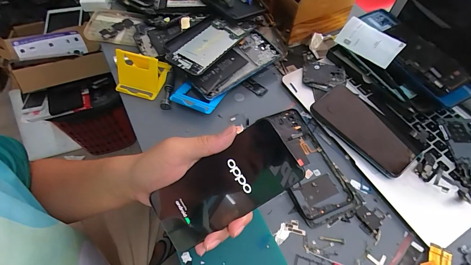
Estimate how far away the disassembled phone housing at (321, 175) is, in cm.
37.3
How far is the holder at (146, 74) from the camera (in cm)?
43.2
